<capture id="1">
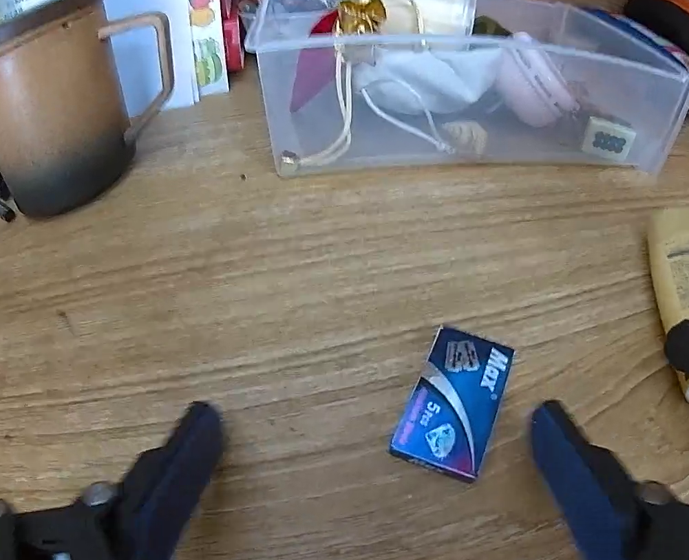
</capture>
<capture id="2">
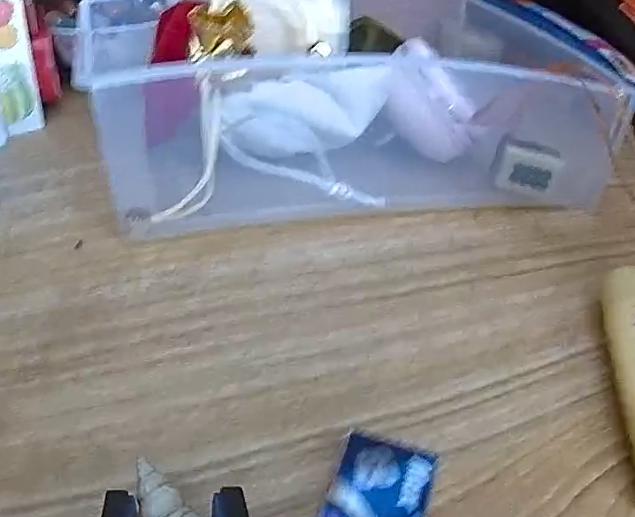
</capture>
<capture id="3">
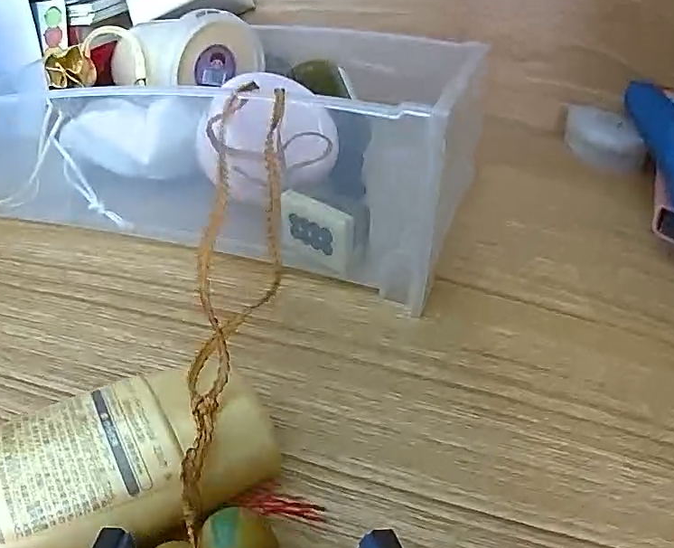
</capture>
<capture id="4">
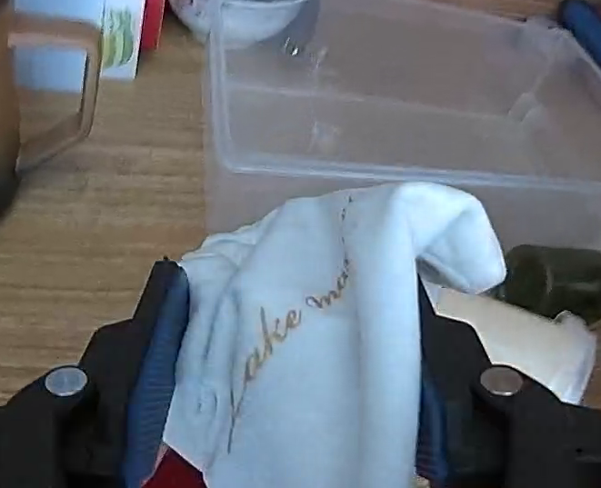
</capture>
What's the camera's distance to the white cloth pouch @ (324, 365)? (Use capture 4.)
about 3.9 inches
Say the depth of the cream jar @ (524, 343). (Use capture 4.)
about 7.5 inches
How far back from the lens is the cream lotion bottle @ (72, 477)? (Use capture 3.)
about 4.3 inches
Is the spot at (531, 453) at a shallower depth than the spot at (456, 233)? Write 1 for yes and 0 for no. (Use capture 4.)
1
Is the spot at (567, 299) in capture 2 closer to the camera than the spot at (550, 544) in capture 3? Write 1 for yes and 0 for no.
0
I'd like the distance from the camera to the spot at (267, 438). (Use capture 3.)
about 5.1 inches
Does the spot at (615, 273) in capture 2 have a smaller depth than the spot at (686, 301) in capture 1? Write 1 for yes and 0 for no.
0
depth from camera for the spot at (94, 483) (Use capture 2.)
about 5.0 inches
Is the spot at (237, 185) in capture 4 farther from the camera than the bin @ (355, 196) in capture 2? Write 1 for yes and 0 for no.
0
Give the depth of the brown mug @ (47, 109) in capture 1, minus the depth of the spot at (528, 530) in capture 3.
0.9 inches
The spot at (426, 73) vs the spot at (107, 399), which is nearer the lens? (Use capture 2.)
the spot at (107, 399)
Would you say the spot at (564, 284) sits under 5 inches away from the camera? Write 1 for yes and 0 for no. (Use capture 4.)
0
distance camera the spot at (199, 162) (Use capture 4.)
about 11.3 inches
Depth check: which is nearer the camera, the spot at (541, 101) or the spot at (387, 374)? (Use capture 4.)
the spot at (387, 374)
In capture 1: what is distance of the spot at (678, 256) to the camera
about 5.8 inches
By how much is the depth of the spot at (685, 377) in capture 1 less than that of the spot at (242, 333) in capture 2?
2.5 inches
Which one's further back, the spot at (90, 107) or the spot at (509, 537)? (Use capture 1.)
the spot at (90, 107)
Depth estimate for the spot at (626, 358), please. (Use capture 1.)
about 5.4 inches
